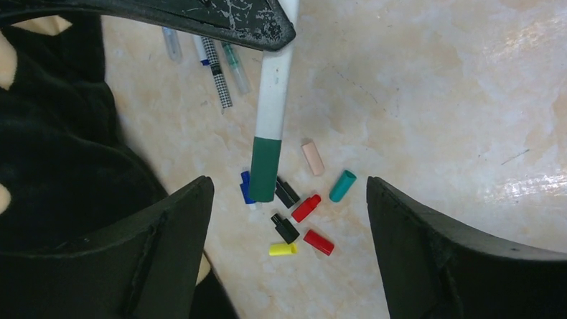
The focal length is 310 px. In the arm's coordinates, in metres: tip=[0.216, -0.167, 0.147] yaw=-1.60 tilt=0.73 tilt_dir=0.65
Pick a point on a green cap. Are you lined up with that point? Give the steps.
Green cap: pixel (265, 167)
Spot straight below the gripper: (369, 124)
Offset right in the picture ~ -0.007 m
Offset up in the picture ~ 0.012 m (measured parallel to the ground, though from here the point appears below the landing spot)
Picture right, in the arm's axes = (cos(yaw), sin(yaw)) = (cos(-1.60), sin(-1.60)) = (-0.029, -1.000)
Picture up, in the arm's axes = (-sin(yaw), cos(yaw)) = (1.000, -0.029)
Move = offset right * picture right + offset up * picture up = -0.007 * (-0.029, -1.000) + 0.012 * (1.000, -0.029) = (0.012, 0.007) m
New position = tip + move = (0.216, -0.167) + (0.012, 0.007) = (0.228, -0.160) m
Length of the move = sqrt(0.012**2 + 0.007**2) = 0.014 m
Lined up (within 0.02 m)? 0.014 < 0.02, so yes
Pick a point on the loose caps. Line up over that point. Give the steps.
Loose caps: pixel (306, 207)
Spot straight below the gripper: (369, 124)
Offset right in the picture ~ -0.049 m
Offset up in the picture ~ -0.084 m
Picture right, in the arm's axes = (cos(yaw), sin(yaw)) = (cos(-1.60), sin(-1.60)) = (-0.029, -1.000)
Picture up, in the arm's axes = (-sin(yaw), cos(yaw)) = (1.000, -0.029)
Move = offset right * picture right + offset up * picture up = -0.049 * (-0.029, -1.000) + (-0.084) * (1.000, -0.029) = (-0.083, 0.051) m
New position = tip + move = (0.216, -0.167) + (-0.083, 0.051) = (0.133, -0.116) m
Length of the move = sqrt((-0.083)**2 + 0.051**2) = 0.097 m
Lined up before the move (within 0.02 m)? 0.097 >= 0.02, so no
